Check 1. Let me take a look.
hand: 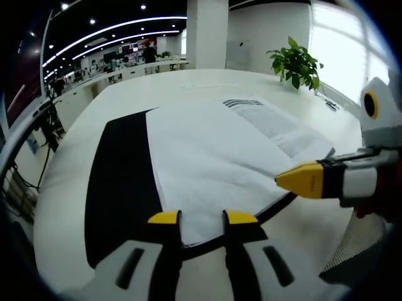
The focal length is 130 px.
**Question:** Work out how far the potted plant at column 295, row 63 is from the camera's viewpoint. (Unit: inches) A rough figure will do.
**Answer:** 21 inches

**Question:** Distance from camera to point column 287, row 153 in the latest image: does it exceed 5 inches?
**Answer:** yes

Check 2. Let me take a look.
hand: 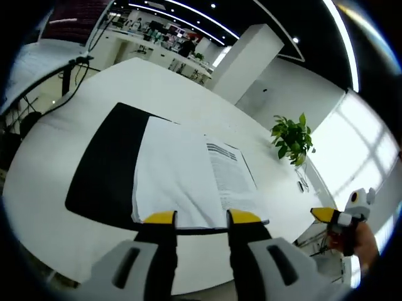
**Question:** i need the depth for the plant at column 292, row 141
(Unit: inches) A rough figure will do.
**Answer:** 29 inches

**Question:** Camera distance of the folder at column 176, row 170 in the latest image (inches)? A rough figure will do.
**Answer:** 11 inches

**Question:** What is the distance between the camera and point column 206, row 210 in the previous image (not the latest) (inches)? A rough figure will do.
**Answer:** 5 inches

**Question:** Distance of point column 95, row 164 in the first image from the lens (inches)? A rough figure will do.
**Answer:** 7 inches

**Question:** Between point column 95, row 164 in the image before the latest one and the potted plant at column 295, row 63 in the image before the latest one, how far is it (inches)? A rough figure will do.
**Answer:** 40 inches

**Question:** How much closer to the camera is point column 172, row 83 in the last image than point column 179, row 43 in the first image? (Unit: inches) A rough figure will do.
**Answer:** 175 inches

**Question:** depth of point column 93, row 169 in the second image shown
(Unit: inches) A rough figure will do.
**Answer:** 7 inches

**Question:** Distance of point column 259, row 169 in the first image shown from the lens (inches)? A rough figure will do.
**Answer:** 6 inches

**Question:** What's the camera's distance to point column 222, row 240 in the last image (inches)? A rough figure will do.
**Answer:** 9 inches

